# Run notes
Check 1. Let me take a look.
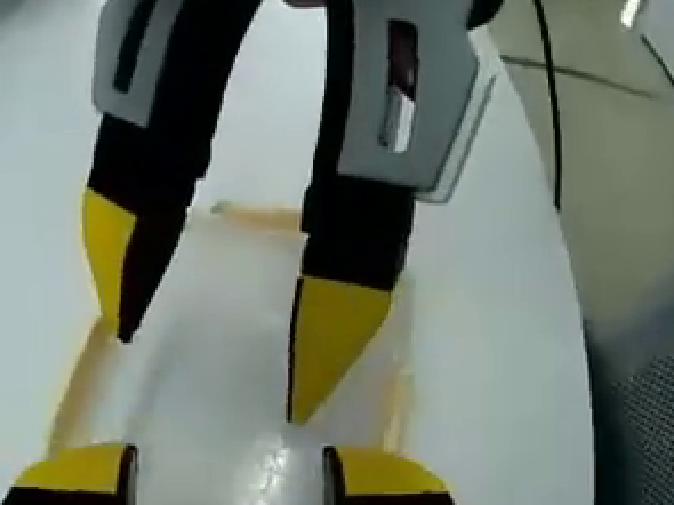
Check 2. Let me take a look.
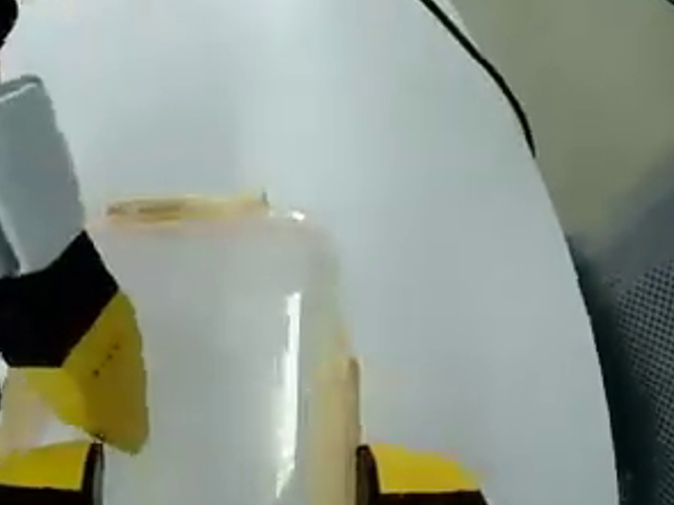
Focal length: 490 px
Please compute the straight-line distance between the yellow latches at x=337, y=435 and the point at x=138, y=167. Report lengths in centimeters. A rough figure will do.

19 cm

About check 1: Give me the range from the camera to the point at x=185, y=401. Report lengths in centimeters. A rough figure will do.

22 cm

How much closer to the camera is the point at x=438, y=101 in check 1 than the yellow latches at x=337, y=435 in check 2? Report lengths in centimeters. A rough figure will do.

11 cm

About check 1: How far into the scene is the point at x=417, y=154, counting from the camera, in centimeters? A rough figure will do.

10 cm

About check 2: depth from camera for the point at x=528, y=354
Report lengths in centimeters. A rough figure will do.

22 cm

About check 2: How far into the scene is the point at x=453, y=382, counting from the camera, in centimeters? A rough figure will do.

21 cm

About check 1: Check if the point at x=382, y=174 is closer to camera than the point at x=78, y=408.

yep

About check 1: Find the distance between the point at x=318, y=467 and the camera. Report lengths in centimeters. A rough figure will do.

21 cm

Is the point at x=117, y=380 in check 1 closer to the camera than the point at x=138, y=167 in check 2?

yep

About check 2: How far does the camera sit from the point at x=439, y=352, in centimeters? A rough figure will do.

22 cm

